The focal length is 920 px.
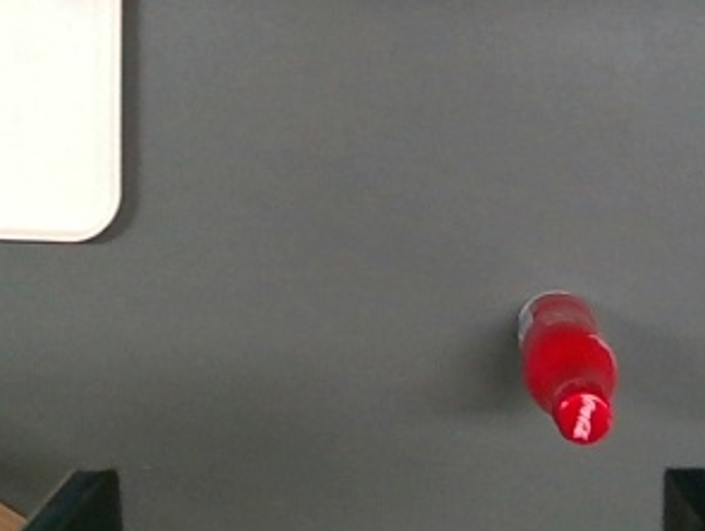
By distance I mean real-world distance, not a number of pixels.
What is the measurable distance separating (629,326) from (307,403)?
0.751ft

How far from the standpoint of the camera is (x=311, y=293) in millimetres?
646

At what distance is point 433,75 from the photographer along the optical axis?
0.609m

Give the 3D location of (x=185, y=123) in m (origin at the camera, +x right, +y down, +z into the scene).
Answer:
(-0.113, -0.098, 0.638)

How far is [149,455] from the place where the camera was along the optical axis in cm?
68.3

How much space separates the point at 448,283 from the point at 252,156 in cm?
15.9

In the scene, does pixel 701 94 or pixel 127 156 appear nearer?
pixel 701 94

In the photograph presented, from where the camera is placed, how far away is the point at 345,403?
2.154 ft

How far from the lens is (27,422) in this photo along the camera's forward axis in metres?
0.690

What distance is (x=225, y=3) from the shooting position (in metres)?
0.620

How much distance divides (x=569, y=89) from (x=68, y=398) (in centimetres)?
41.2

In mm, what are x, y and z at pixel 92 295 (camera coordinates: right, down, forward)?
(-180, 19, 668)

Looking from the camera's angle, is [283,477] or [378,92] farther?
[283,477]

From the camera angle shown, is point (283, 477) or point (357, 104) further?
point (283, 477)

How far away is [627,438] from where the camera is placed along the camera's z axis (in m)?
0.634

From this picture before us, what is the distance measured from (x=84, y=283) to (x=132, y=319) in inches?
1.64

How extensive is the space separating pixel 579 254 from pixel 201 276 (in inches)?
10.24

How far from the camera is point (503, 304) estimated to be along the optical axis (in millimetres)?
629

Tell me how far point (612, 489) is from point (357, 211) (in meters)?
0.261

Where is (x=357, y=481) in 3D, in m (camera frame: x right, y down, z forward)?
(0.005, 0.150, 0.665)

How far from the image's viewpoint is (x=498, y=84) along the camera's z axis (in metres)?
0.604
